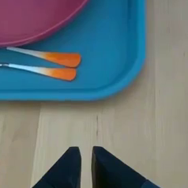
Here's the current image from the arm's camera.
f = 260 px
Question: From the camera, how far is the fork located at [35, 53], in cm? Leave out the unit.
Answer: 35.4

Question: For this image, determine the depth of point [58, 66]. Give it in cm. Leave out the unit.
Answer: 34.6

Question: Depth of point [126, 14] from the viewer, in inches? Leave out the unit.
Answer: 14.4

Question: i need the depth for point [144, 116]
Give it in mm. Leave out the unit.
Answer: 310

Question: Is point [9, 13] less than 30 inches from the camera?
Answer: Yes

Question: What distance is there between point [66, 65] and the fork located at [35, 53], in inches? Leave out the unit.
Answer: 1.9

